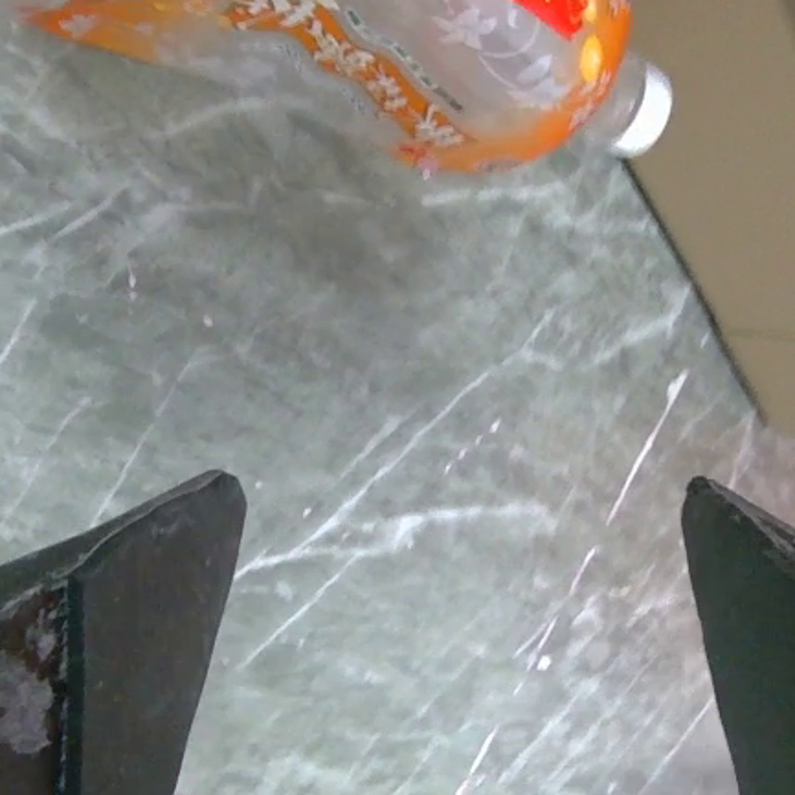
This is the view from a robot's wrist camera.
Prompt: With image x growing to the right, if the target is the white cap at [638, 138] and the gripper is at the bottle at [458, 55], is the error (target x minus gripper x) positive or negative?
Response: positive

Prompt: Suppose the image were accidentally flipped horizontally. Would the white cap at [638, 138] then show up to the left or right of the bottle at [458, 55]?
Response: left

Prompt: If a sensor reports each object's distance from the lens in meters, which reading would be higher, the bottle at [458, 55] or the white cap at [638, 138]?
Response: the white cap

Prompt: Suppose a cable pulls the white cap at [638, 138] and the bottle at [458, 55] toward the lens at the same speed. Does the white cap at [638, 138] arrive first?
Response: no

